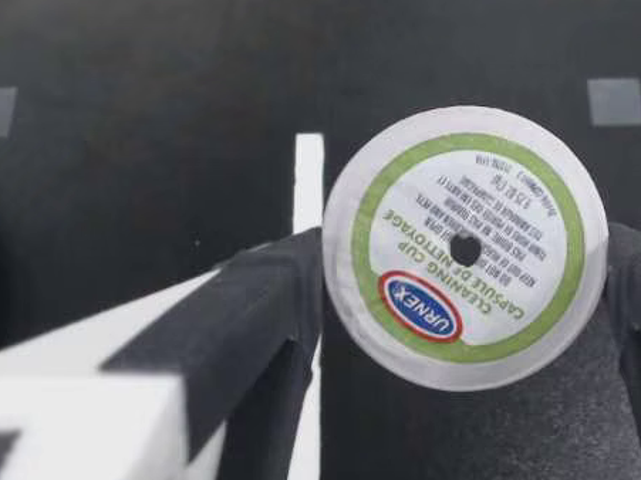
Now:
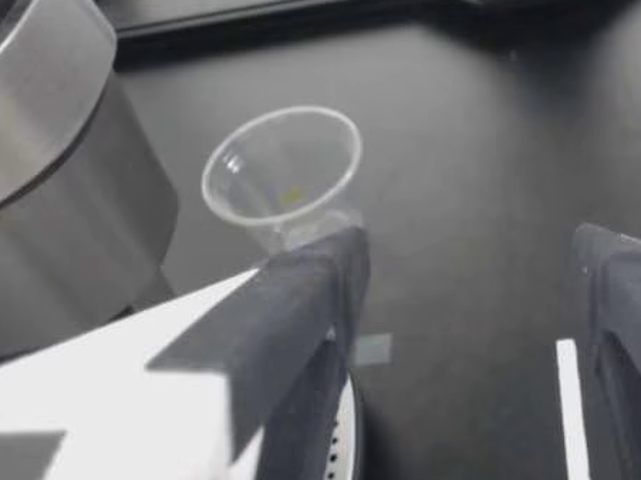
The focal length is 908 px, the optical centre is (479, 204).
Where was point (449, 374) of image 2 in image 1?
[125, 187]
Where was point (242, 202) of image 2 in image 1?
out of view
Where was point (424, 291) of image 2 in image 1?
[96, 38]
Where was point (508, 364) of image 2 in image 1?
[224, 179]
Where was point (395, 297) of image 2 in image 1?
[45, 43]
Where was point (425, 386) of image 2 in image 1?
[82, 206]
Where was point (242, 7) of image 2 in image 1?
out of view
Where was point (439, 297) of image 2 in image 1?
[122, 51]
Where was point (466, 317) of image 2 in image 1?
[164, 91]
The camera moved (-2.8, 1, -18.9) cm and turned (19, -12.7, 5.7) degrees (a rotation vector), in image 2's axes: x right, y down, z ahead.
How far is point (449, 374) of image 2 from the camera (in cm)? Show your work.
In image 1: (125, 187)
Lens distortion: small
With the camera's turn undone = (125, 187) rotated by (-19, 12.7, -5.7) degrees = (345, 516)
Shift in y = 516 - 374 = 142 px
Pixels from centre = 516 - 204 = 312 px
Depth = (focal length * move down - pixels from centre * move ahead) / shift = (908 * 1 - 312 * (-18.9)) / 142 = (908 - (-5896.8)) / 142 = 6804.8 / 142 = 47.9 cm
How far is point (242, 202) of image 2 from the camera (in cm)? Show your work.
In image 1: out of view, so can't triangulate
Estimated depth: about 53.5 cm
